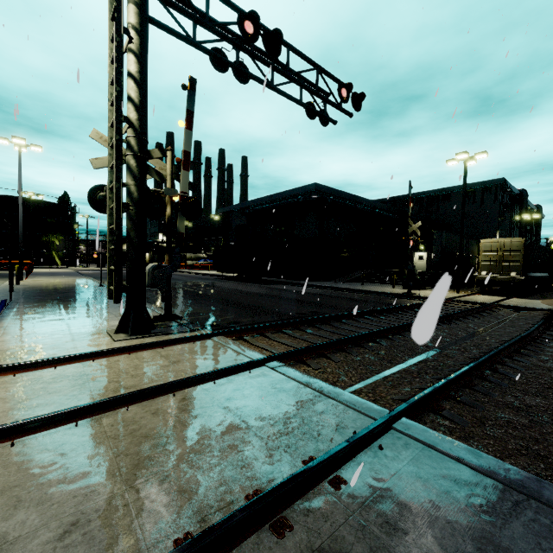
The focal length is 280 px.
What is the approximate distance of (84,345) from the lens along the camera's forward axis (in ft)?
18.9

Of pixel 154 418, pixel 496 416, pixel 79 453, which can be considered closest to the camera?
pixel 79 453

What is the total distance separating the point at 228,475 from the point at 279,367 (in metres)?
2.47

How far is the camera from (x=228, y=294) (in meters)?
18.0

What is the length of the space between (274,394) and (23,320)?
8192mm

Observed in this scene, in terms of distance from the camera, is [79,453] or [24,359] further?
[24,359]

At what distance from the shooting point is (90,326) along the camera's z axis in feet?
24.2

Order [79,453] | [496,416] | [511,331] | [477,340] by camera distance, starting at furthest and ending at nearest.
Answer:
[511,331] → [477,340] → [496,416] → [79,453]

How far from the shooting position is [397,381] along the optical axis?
4.87 meters

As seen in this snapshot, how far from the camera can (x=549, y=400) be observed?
4.21 meters

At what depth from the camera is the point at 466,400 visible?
4004 millimetres

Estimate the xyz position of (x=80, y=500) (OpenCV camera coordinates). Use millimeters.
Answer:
(-1470, 1684, 2076)

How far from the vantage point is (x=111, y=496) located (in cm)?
212

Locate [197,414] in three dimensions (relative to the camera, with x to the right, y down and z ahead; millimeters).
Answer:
(-943, 1643, 3297)

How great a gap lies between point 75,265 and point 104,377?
68.8m

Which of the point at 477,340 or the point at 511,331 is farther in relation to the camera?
the point at 511,331

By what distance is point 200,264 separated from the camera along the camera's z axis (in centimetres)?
5869

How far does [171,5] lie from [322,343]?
8478mm

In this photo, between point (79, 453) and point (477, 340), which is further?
point (477, 340)

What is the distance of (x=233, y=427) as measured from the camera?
3.06 meters

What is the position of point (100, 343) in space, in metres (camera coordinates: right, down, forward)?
(-3.76, 1.43, 5.92)

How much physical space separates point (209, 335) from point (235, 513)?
15.9ft

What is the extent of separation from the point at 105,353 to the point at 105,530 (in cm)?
380
